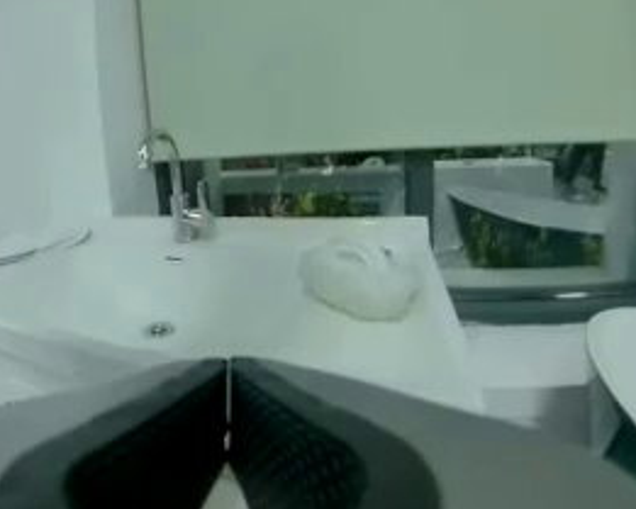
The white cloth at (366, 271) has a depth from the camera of 0.508 m.
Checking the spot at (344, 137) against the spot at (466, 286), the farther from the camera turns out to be the spot at (466, 286).
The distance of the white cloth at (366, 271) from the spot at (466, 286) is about 0.909 m.
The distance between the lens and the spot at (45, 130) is 0.810 m.
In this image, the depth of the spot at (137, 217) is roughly 0.866 m.
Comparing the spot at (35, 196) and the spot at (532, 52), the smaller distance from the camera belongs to the spot at (532, 52).
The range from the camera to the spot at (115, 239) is 0.814 m.
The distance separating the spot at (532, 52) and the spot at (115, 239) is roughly 1.108 m.
